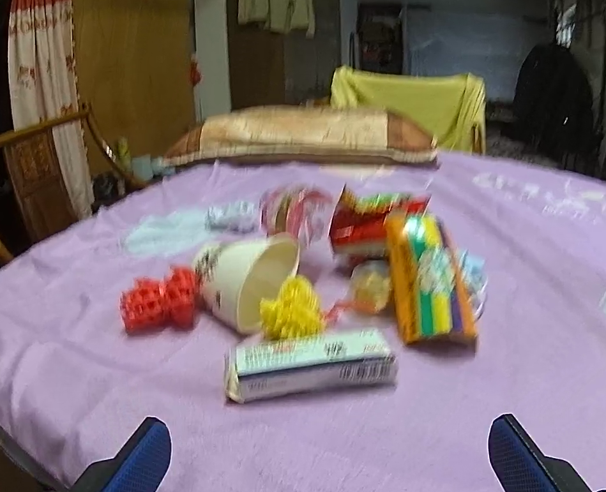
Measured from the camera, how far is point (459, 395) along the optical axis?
0.741 ft

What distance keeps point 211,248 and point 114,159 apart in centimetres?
102.2

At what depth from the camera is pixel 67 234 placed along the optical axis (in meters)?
0.513

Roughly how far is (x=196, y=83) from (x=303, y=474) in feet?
9.421

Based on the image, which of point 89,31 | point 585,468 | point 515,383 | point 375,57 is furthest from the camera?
point 375,57

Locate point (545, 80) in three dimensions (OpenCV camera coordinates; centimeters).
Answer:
(144.7, -109.6, 195.1)

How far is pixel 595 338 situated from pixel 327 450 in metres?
0.246

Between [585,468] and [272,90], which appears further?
[272,90]

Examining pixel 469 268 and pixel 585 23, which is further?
pixel 585 23

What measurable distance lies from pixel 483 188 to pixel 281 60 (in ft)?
6.910

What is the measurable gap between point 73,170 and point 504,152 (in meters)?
2.960

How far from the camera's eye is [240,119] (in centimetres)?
84.7

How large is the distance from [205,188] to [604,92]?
2.395 m

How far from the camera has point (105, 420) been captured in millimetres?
210

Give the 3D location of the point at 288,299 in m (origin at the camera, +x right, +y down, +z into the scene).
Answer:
(-0.010, 0.039, 0.287)

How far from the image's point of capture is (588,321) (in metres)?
0.277

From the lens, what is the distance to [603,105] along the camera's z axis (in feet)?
5.778

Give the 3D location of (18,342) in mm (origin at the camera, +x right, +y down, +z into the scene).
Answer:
(-262, 74, 282)

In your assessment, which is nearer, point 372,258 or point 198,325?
point 198,325

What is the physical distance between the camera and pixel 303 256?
0.417 metres

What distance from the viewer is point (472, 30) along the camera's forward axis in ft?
13.412

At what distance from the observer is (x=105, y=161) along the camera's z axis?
200.8 centimetres

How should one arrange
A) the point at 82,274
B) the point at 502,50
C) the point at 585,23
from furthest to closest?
the point at 502,50 > the point at 585,23 > the point at 82,274
